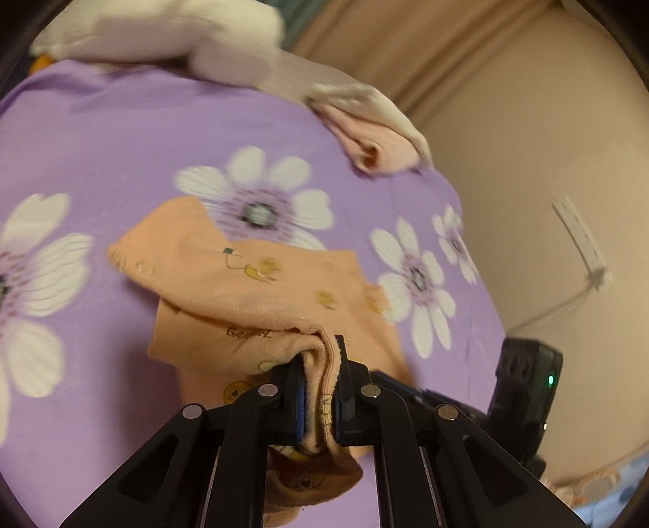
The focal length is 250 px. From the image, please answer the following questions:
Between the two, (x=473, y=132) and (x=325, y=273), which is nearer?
(x=325, y=273)

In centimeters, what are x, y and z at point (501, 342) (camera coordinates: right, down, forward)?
(48.5, 17.2, 54.0)

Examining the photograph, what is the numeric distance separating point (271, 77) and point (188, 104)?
319 millimetres

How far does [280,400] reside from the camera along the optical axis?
0.244 ft

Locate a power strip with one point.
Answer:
(580, 240)

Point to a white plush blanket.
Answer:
(182, 36)

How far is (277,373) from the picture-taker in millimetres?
87

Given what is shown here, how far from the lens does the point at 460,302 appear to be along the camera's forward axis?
1.595 feet

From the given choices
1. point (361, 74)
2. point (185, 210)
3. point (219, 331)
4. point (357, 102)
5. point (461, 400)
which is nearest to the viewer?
point (219, 331)

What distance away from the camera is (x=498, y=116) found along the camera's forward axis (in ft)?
2.752

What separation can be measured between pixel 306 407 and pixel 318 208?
0.320 m

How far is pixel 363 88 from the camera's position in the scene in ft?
1.221

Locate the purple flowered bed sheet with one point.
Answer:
(121, 142)

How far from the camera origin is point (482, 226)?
3.234 feet

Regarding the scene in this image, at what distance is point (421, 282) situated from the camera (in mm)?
428

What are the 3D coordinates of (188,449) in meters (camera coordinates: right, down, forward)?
(-0.036, 0.045, 0.048)

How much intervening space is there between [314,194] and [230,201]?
0.447ft

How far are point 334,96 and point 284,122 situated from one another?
6.46 inches

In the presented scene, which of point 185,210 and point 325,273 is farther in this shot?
point 325,273

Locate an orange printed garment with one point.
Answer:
(252, 284)

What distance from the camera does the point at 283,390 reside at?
3.05 inches
